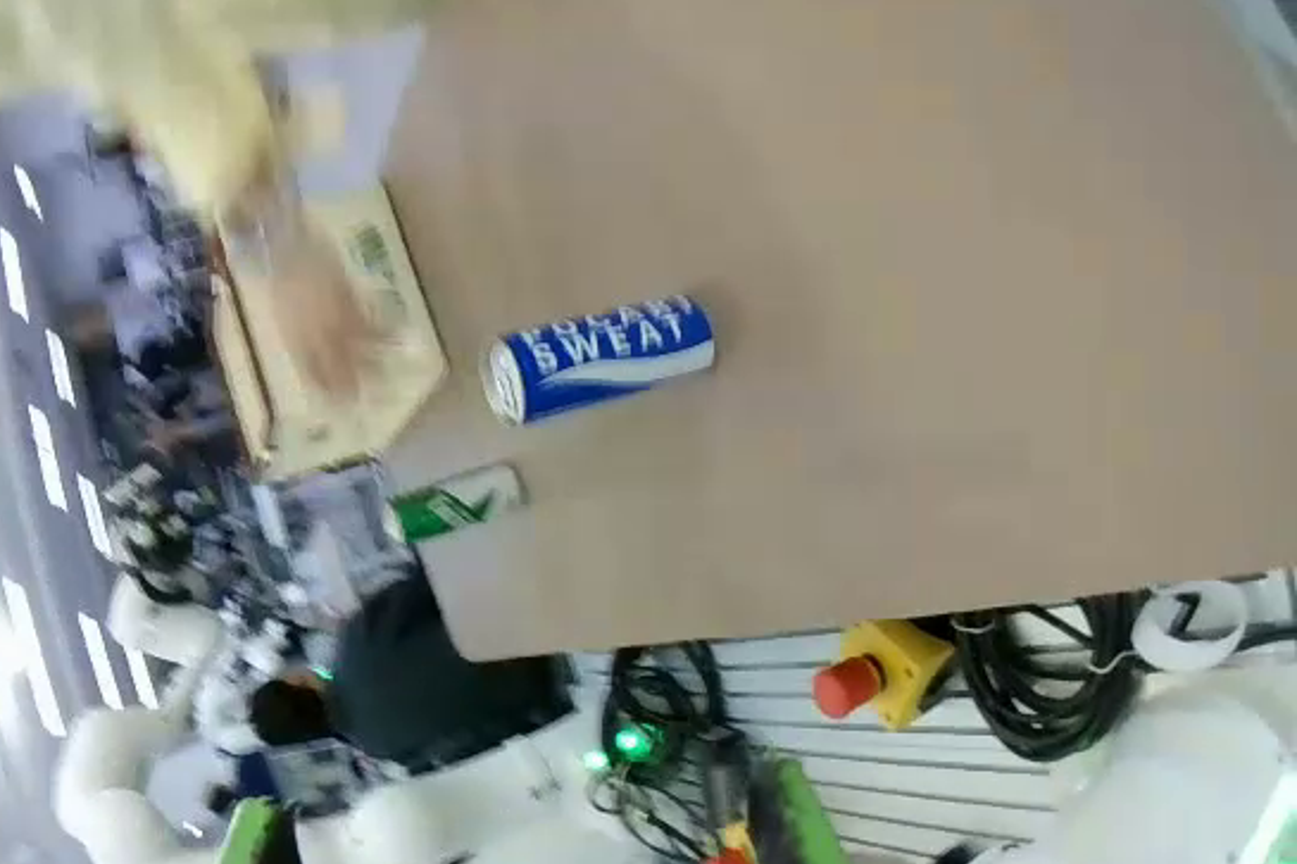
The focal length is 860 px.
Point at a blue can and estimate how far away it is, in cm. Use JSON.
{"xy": [574, 362], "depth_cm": 46.2}
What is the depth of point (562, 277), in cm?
64.3
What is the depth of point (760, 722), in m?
0.85
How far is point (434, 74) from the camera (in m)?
0.72
